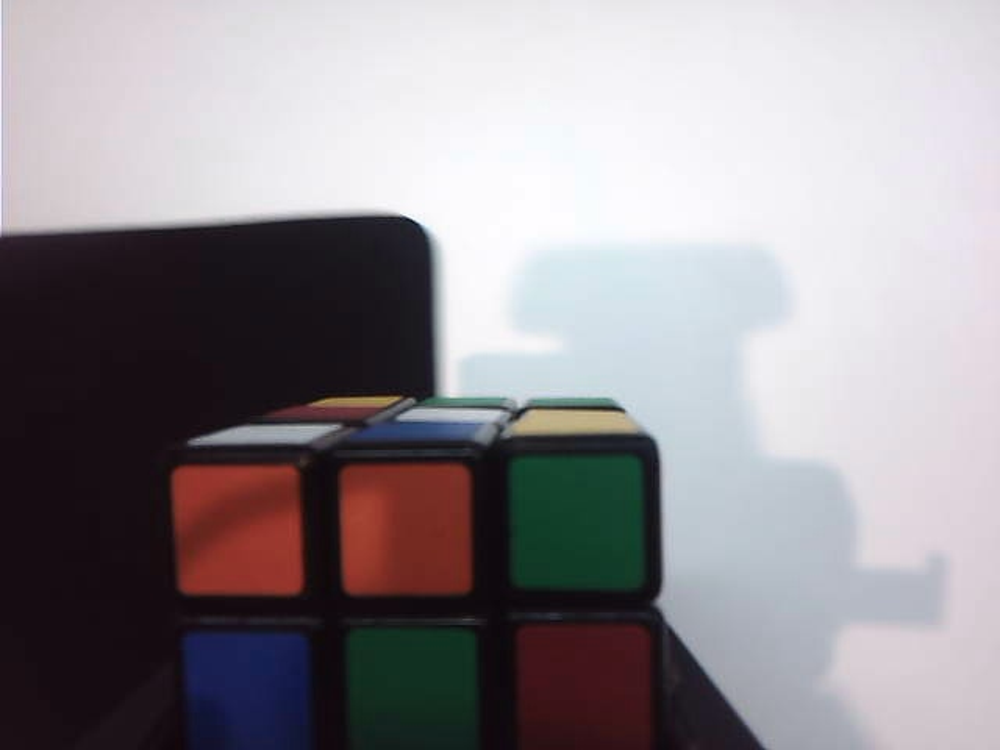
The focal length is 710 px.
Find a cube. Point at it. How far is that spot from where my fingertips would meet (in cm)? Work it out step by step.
Where the fingertips would meet: pixel (442, 649), depth ~ 9.6 cm
Cube: pixel (578, 469), depth ~ 8.1 cm
Forward = object depth - fingertip depth = 8.1 - 9.6 = -1.5 cm
Right of the fingertips ~ 1.7 cm
Down from the fingertips ~ -2.6 cm
Straight-line distance = sqrt(forward**2 + right**2 + down**2) = sqrt((-1.5)**2 + 1.7**2 + (-2.6)**2) = 3.4 cm
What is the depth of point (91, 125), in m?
0.263
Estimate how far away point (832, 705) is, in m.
0.213
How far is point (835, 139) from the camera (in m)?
0.228
